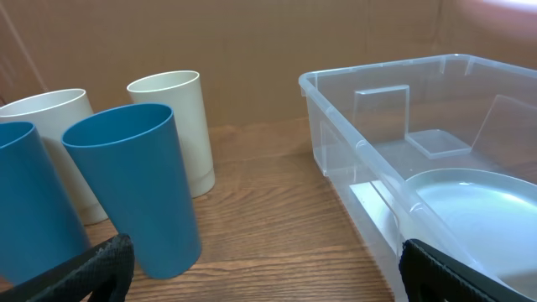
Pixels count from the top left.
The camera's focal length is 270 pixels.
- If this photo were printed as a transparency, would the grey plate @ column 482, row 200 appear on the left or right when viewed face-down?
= left
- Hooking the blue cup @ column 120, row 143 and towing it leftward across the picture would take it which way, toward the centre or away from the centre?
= away from the centre
